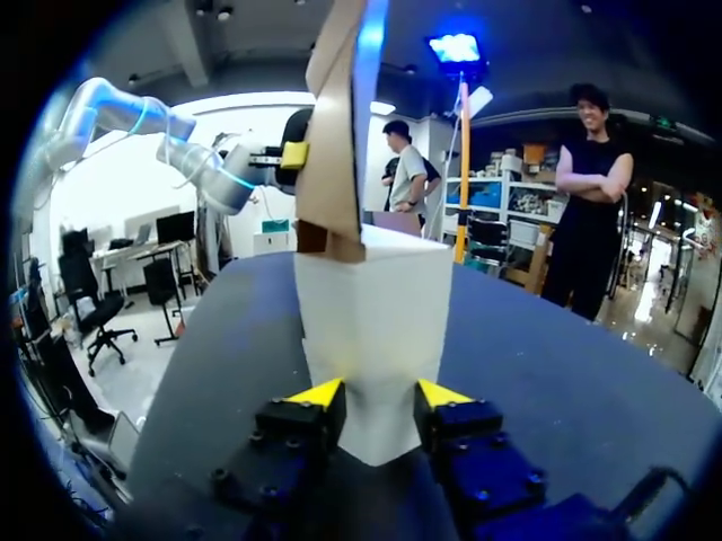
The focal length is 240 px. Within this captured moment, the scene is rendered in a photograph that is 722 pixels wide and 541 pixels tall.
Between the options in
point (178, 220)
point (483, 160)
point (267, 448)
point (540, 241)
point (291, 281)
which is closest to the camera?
point (267, 448)

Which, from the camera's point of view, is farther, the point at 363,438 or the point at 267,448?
the point at 363,438

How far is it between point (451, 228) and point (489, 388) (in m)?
3.411

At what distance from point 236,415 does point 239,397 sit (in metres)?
0.023

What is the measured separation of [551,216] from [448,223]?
166.2cm

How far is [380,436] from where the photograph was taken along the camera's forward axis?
0.118 metres

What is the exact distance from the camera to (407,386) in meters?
0.118

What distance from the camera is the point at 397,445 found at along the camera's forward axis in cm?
12.9

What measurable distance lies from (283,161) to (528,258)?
114.35 inches

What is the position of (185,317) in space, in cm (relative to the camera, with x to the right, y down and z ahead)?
(-135.0, 19.9, 125.5)

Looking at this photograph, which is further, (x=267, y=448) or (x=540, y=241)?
(x=540, y=241)

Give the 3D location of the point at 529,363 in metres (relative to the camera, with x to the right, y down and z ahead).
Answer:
(0.186, 0.091, 0.235)

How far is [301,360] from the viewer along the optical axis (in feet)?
0.778

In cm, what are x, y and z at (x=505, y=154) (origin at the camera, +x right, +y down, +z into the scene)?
(155.5, -162.0, 220.9)

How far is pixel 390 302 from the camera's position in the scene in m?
0.099

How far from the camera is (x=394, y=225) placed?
1.473 metres

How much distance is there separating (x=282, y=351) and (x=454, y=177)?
3.694m

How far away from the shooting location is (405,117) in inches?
123.74

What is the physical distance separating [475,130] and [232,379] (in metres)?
4.184

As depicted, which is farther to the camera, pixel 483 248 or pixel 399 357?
pixel 483 248

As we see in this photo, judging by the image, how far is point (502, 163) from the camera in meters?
2.273

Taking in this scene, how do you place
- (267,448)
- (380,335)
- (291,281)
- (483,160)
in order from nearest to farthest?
(267,448) < (380,335) < (291,281) < (483,160)

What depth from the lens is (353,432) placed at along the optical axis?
0.408 feet
